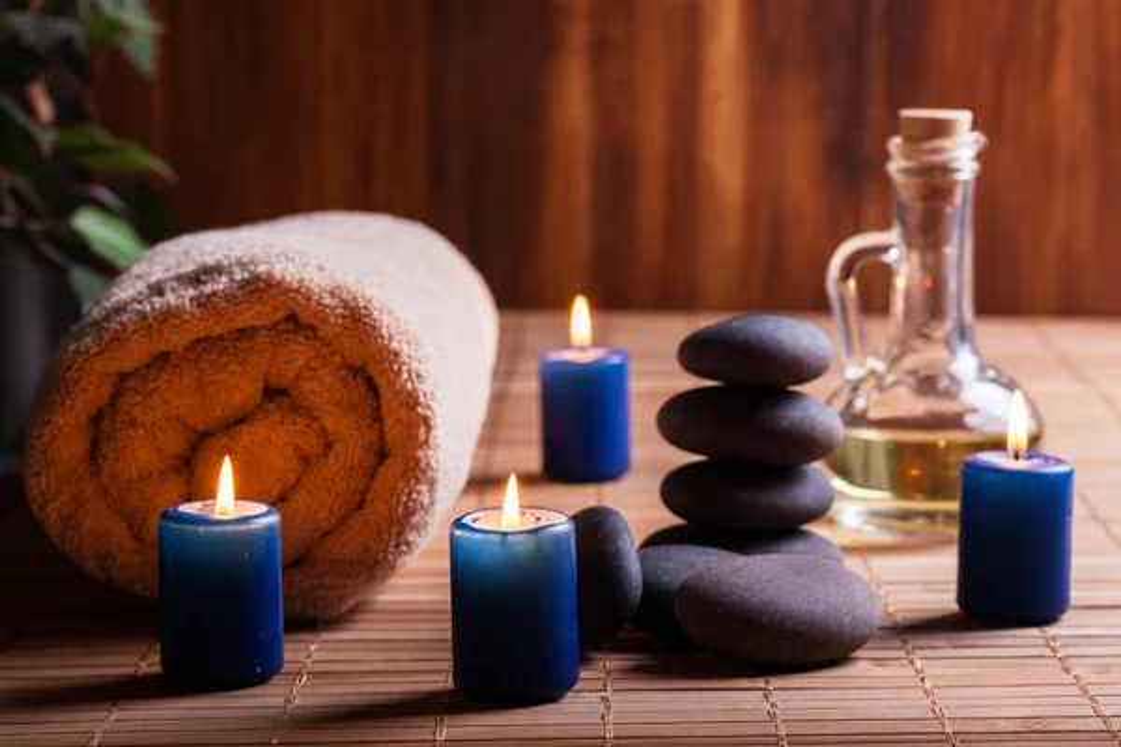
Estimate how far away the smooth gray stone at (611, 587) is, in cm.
98.3
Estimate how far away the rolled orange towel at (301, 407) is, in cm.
103.0
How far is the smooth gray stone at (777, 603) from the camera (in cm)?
96.4
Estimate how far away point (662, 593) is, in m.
1.008
